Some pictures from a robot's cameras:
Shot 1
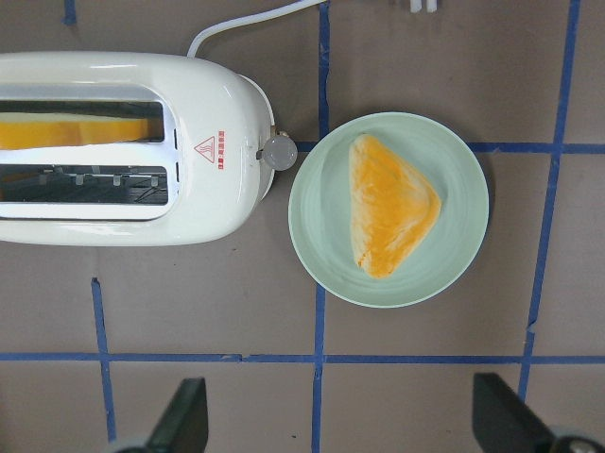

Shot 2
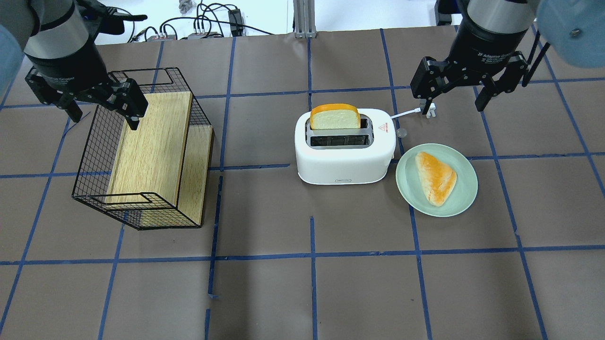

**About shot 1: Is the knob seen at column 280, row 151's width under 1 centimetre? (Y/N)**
N

